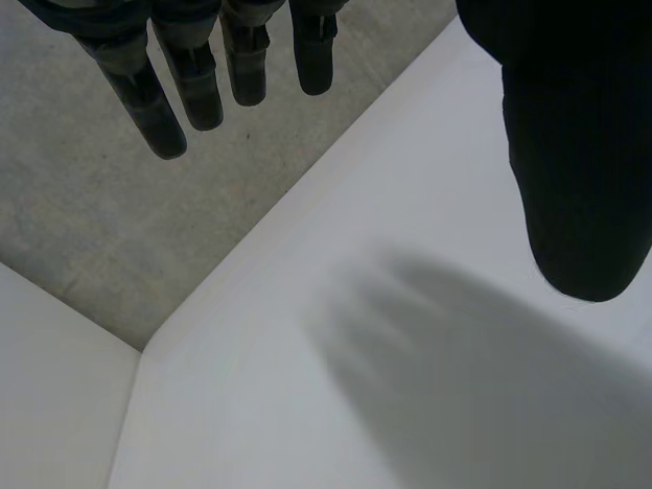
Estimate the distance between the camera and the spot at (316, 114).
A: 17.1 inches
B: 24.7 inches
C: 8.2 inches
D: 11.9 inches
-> B
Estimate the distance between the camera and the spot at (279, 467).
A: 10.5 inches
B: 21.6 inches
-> A
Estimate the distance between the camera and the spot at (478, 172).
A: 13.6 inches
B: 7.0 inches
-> A
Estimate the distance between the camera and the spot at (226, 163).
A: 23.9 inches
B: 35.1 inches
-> A
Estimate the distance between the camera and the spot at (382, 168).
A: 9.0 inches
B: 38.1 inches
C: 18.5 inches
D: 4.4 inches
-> C
